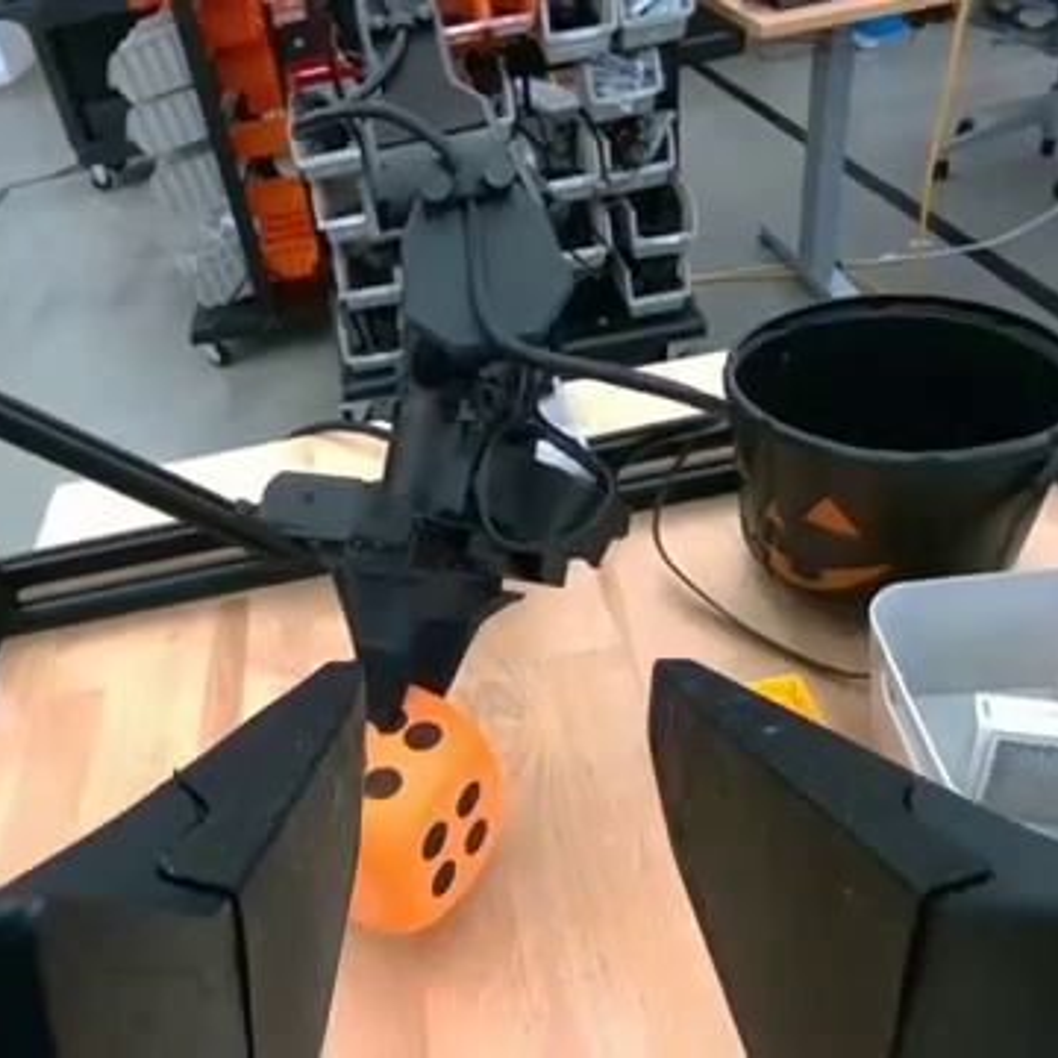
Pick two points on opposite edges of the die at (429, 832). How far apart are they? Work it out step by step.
Actual size ≈ 9.7 cm
Opposite edges: (422, 926), (441, 701)
Size in the image = √((441 - 422)² + (926 - 701)²) = 226 px
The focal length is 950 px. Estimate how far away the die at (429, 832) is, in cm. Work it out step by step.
Distance from the camera = focal length · actual size / size in the image = 950 · 9.7 / 226 = 40.8 cm
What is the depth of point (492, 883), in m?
0.46
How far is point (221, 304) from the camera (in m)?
2.80
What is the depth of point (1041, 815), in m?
0.42
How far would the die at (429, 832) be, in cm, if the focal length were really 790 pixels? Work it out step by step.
Distance from the camera = focal length · actual size / size in the image = 790 · 9.7 / 226 = 33.9 cm
